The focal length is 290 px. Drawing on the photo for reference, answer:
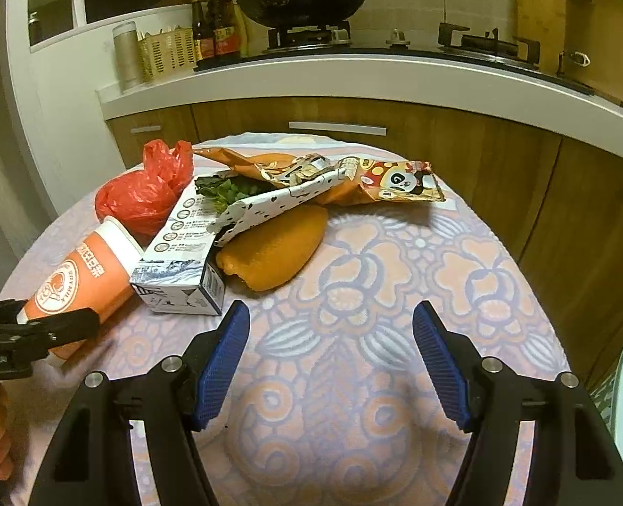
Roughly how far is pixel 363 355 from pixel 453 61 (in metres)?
0.35

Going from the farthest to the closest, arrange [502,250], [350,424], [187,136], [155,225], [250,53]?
1. [250,53]
2. [187,136]
3. [155,225]
4. [502,250]
5. [350,424]

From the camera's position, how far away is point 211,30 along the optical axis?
27.41 inches

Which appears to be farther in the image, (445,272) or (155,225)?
(155,225)

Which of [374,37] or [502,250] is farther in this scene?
[374,37]

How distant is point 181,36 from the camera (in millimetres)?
624

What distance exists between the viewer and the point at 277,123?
15.92 inches

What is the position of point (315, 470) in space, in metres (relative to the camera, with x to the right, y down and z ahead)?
(0.000, 0.101, 0.107)

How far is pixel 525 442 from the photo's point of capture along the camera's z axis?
0.09 metres

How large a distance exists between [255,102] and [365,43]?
579 mm

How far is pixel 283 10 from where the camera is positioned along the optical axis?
1.413 feet

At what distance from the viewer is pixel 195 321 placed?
17.8 cm

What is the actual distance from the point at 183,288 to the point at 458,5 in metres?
0.91

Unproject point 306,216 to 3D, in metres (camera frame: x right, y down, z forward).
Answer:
(-0.004, -0.025, 0.197)

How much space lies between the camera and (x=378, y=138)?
1.148ft

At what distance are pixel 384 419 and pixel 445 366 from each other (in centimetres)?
6.3

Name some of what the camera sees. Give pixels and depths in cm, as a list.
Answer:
- tabletop [381,288]: 17.9 cm

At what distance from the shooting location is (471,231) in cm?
20.7
